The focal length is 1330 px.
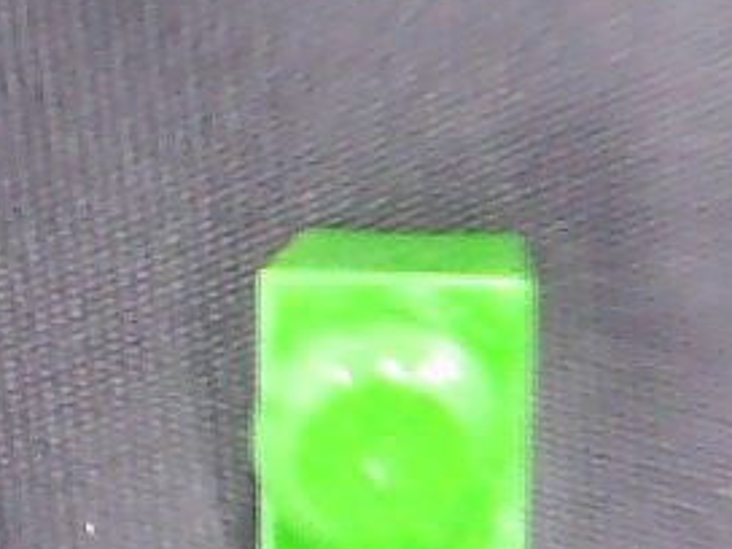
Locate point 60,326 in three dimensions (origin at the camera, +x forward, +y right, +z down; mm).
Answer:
(189, -43, 7)

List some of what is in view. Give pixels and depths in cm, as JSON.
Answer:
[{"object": "green two-stud block", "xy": [394, 542], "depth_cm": 14.0}]

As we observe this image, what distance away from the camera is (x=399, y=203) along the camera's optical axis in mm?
182

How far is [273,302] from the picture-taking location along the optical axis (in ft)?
0.497

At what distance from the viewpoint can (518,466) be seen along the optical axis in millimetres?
149

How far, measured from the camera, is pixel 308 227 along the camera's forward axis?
184 millimetres

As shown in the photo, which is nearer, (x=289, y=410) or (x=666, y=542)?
(x=289, y=410)

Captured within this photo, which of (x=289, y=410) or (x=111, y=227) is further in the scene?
(x=111, y=227)

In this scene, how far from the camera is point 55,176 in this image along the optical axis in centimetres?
18.5

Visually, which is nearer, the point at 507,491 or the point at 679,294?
the point at 507,491

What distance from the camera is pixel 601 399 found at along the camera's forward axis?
18.5 cm

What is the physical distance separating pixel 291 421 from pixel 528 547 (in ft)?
0.219

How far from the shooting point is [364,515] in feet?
0.455

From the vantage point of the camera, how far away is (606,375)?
184 millimetres

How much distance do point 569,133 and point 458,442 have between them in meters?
0.057

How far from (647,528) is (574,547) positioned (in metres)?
0.011

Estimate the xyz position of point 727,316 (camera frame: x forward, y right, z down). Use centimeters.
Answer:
(18.1, 5.0, 0.6)

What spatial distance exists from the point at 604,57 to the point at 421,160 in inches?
1.11
